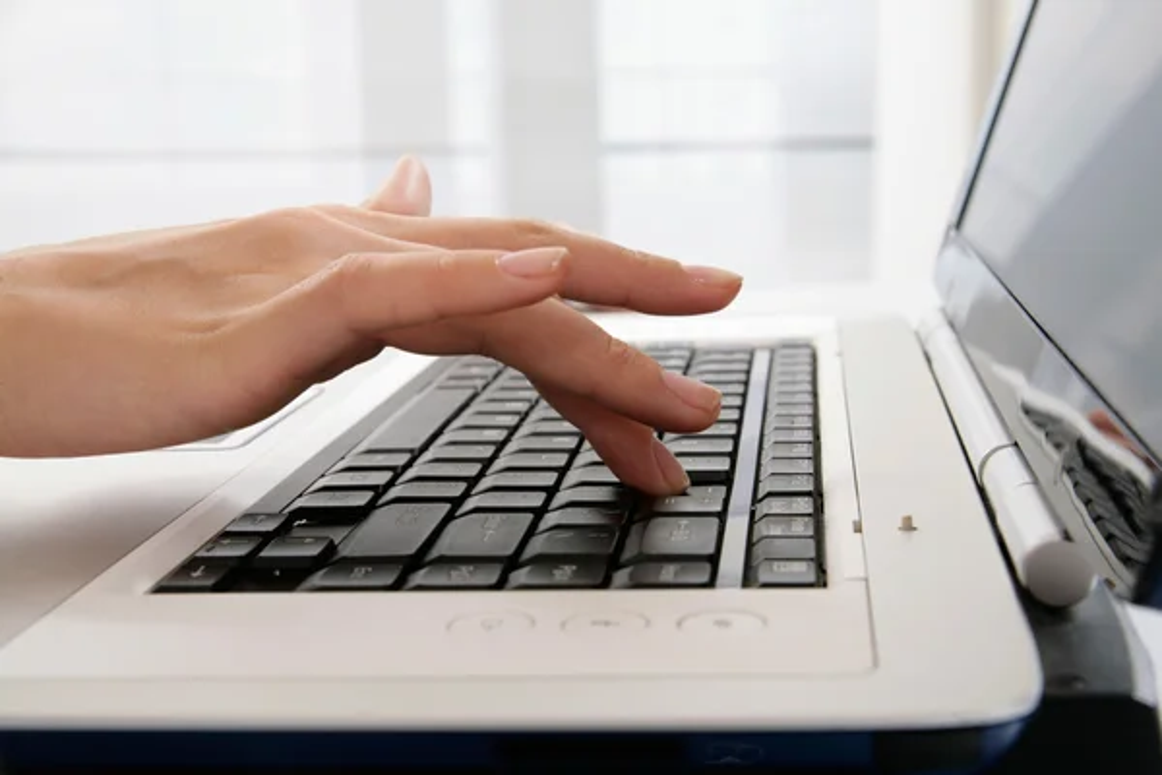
The distance between the lens and the laptop hinge at column 1008, row 479 is 0.435 meters.
Of the two, the function key row at column 789, row 477 and the black keyboard key at column 419, row 421, the one nearest the camera is the function key row.
The estimated distance from the laptop hinge at column 1008, row 479 to the function key row at column 789, row 477 is 0.052 meters.
Of the spot at pixel column 994, row 601 and the spot at pixel column 105, row 341, the one in front from the camera's view is the spot at pixel column 994, row 601.
Between the spot at pixel column 368, row 274 and the spot at pixel column 438, row 661, the object deeper in the scene is the spot at pixel column 368, row 274.
The distance of the black keyboard key at column 419, row 421 from the spot at pixel column 994, row 601 is about 0.214 meters.
